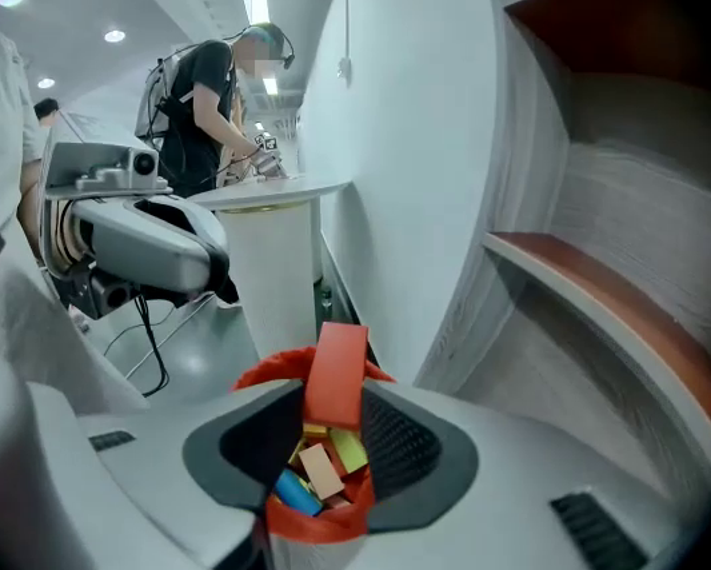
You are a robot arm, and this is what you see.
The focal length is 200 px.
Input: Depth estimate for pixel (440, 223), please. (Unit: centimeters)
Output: 39.0 centimeters or so.
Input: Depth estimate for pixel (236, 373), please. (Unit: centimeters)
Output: 78.2 centimeters or so.
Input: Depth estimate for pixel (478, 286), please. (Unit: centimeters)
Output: 19.7 centimeters or so.
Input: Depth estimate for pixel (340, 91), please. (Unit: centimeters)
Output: 84.4 centimeters or so.
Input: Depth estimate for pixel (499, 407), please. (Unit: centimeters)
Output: 27.4 centimeters or so.
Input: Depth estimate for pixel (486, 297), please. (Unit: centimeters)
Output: 21.3 centimeters or so.
